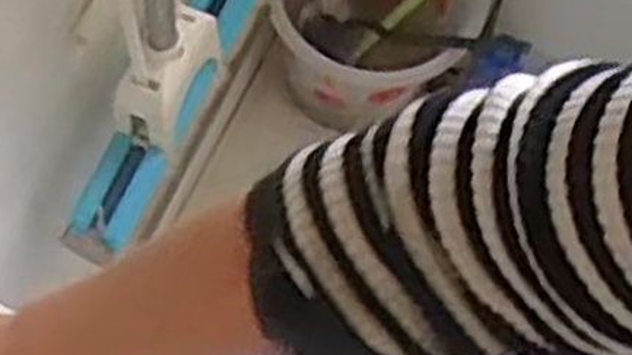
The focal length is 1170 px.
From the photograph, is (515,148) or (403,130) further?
(403,130)

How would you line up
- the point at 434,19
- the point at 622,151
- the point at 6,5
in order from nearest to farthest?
the point at 622,151, the point at 6,5, the point at 434,19

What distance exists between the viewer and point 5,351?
19.47 inches

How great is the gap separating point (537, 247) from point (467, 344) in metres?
0.08

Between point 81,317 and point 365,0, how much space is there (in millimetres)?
1023

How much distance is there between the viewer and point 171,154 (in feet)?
3.05

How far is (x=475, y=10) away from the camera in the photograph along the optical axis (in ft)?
4.53

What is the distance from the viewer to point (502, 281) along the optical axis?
36.3 centimetres

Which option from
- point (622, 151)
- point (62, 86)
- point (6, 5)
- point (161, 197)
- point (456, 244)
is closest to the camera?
point (622, 151)

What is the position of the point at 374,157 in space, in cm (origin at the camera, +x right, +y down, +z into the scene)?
(1.9, -0.7, 38.8)

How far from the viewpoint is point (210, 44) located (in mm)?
918

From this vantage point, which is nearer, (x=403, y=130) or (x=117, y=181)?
(x=403, y=130)

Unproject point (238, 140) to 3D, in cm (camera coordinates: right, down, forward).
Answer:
(-9.7, -4.6, 146.0)

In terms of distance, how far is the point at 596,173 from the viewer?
320 mm

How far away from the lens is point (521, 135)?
345 mm

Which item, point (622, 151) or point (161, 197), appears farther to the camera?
point (161, 197)

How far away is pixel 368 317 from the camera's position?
1.306 feet

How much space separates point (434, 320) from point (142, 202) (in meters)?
0.55

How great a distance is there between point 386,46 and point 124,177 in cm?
55.3

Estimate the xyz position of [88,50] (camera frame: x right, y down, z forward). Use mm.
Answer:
(-166, -93, 847)

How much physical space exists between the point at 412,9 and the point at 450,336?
1.05 m

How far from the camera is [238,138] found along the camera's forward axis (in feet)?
4.79
